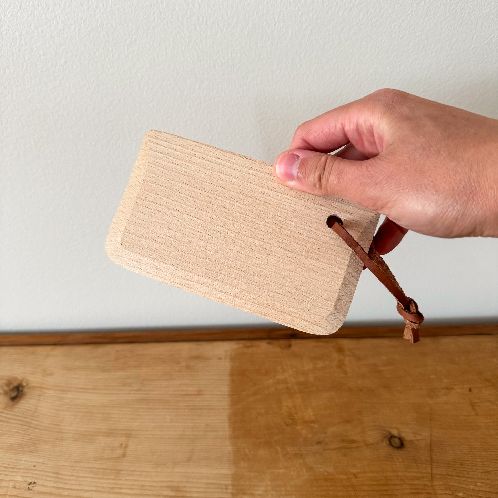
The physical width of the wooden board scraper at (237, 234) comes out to 73 mm.
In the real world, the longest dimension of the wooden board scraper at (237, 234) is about 125 mm.
